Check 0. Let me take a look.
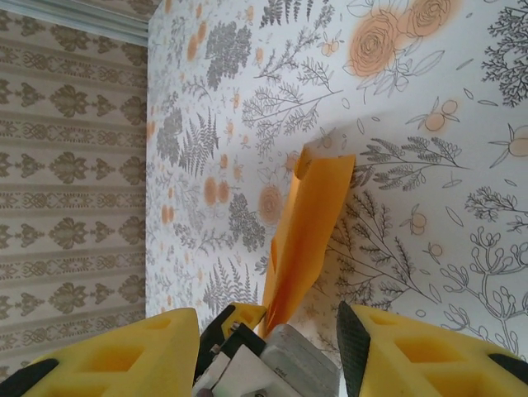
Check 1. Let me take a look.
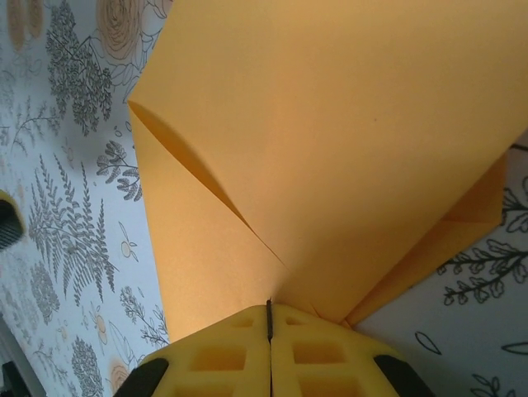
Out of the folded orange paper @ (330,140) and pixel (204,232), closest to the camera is the folded orange paper @ (330,140).
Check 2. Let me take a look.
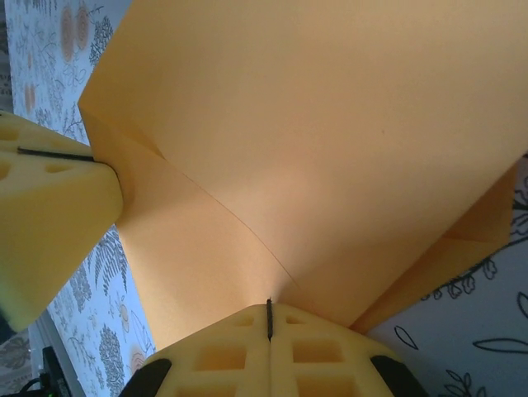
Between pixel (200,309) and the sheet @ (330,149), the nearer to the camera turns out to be the sheet @ (330,149).
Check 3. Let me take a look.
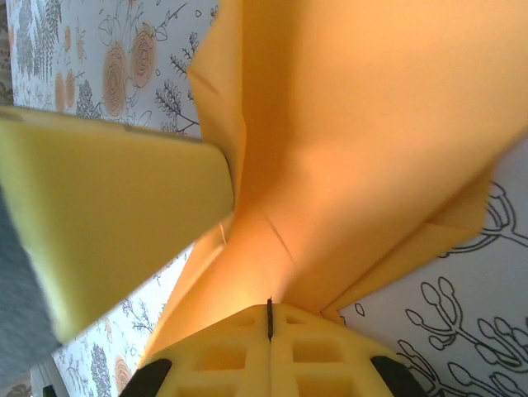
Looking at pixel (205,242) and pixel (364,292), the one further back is pixel (205,242).
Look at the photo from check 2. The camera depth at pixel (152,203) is 10.0 cm.
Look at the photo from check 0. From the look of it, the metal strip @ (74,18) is 65.2 cm from the camera.
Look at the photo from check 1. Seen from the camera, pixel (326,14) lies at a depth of 7.0 cm.
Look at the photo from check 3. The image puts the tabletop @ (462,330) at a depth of 6.1 cm.
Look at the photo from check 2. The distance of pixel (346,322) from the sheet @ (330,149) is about 4.2 cm.
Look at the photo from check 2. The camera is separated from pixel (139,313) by 18.2 cm.
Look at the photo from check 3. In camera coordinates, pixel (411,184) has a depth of 6.4 cm.
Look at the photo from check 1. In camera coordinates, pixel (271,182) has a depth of 8.6 cm.
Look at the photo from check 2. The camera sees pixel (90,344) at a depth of 27.6 cm.
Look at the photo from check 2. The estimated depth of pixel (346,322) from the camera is 7.8 cm.
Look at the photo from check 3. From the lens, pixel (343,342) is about 6.9 cm away.
